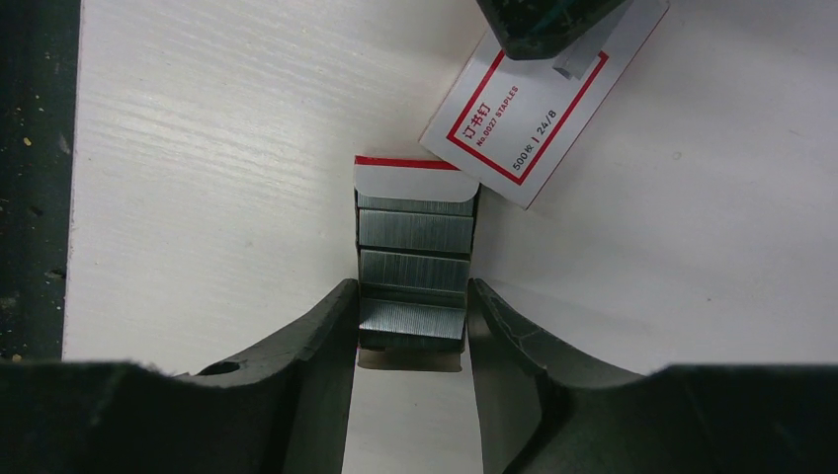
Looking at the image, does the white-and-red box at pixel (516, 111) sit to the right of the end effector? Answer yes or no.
yes
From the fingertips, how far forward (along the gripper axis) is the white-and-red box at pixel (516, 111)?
approx. 2.7 cm
